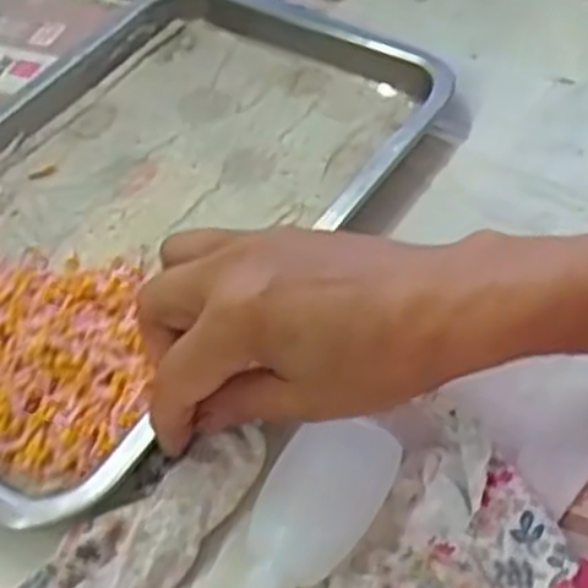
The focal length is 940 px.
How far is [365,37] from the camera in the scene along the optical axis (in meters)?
0.515

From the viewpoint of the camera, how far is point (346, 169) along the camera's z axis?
483mm

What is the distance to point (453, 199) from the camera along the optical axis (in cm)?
45.3

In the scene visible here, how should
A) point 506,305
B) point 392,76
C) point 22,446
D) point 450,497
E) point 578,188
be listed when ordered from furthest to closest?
point 392,76 → point 578,188 → point 22,446 → point 450,497 → point 506,305

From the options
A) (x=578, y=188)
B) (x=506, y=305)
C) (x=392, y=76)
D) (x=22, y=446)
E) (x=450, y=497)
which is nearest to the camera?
(x=506, y=305)

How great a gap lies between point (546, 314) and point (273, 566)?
12.8 cm

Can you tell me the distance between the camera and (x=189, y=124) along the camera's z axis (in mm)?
523

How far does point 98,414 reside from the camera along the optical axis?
0.397 metres

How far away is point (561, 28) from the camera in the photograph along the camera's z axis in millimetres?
519

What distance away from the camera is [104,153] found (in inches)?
20.36

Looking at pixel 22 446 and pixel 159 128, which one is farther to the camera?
pixel 159 128

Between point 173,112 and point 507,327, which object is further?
point 173,112

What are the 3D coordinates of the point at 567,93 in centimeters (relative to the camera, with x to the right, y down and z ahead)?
(14.6, -10.7, 48.7)

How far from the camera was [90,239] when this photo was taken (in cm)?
48.0

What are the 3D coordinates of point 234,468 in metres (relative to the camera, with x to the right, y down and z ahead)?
(-0.022, 0.068, 0.375)

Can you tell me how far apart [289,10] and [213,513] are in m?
0.309

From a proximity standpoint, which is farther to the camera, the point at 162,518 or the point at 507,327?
the point at 162,518

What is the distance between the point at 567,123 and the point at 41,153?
0.281 metres

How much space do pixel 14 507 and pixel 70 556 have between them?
3.1cm

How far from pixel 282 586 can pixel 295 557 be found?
0.010 m

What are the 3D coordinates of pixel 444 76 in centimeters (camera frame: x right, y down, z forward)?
(7.9, -11.4, 48.4)

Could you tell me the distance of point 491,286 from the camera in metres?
0.317

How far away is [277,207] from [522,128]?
0.133m
